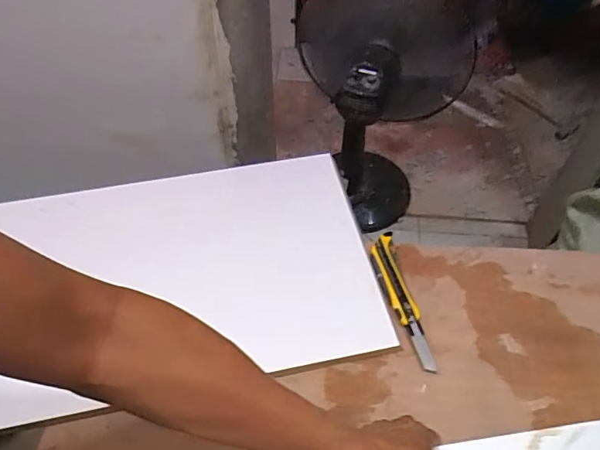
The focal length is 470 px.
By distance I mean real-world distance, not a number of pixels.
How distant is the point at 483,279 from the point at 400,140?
3.112 ft

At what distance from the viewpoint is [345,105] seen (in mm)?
1011

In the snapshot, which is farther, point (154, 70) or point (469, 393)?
point (154, 70)

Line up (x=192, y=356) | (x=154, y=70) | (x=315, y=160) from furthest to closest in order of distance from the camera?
1. (x=154, y=70)
2. (x=315, y=160)
3. (x=192, y=356)

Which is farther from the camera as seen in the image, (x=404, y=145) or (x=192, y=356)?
(x=404, y=145)

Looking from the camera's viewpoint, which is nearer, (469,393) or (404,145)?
(469,393)

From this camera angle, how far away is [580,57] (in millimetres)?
1607

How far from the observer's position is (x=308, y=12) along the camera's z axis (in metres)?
1.152

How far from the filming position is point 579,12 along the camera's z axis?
1516 millimetres

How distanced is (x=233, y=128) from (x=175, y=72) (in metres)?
0.159

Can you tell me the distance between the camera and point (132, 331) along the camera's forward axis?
325mm

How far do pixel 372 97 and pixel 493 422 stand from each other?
65.6 cm

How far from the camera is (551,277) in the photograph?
688 mm

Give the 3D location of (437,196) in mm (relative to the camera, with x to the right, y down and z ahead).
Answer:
(413, -85, 1426)

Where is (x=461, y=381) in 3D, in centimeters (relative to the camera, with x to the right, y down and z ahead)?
(20.5, 19.8, 59.8)

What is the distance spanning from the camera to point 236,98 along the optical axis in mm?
917

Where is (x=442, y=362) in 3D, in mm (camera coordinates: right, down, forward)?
(186, 179, 616)

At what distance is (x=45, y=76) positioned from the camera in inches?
37.05

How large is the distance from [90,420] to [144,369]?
12.29 inches

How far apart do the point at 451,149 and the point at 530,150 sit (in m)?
0.245

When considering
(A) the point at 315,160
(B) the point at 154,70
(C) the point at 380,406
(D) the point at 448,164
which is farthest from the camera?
(D) the point at 448,164

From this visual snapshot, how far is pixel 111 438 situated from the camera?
56.0 centimetres

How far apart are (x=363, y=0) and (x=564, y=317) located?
0.836 m
